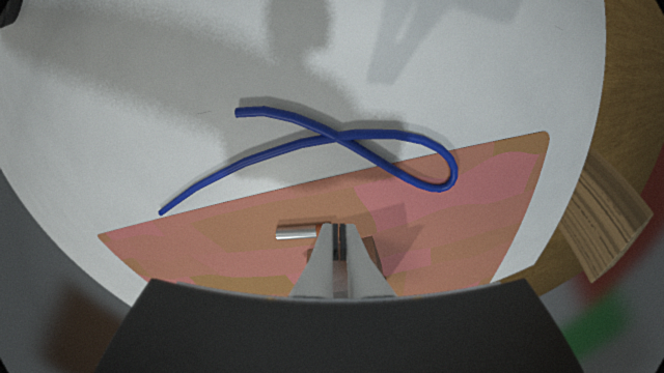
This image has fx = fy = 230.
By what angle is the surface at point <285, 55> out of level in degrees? 0
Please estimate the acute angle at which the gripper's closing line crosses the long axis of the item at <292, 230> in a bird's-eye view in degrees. 8
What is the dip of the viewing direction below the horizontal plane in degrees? 51
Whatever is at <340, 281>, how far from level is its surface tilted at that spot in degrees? 90
